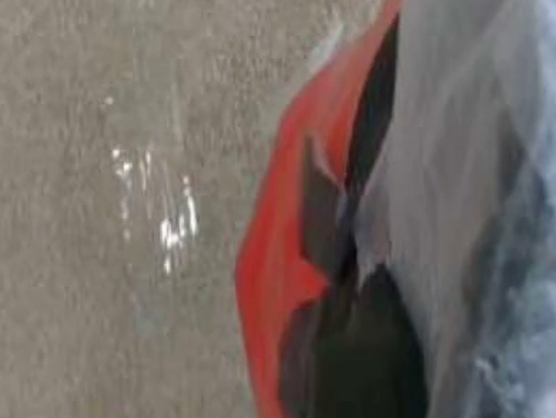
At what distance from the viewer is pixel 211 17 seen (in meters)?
0.450

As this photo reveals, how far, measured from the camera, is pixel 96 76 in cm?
42.6

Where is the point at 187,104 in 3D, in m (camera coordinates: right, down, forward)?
(-0.054, -0.046, 0.437)

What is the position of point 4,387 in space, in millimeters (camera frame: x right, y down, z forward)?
(-147, 73, 384)

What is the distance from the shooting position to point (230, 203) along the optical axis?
0.433 metres

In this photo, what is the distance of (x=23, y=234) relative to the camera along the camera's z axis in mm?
401

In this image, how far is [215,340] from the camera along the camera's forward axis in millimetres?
416

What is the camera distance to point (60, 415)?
0.388 m

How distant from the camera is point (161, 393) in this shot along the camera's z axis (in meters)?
0.403

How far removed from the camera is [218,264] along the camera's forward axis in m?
0.425

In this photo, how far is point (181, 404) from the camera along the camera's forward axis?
40.4 centimetres
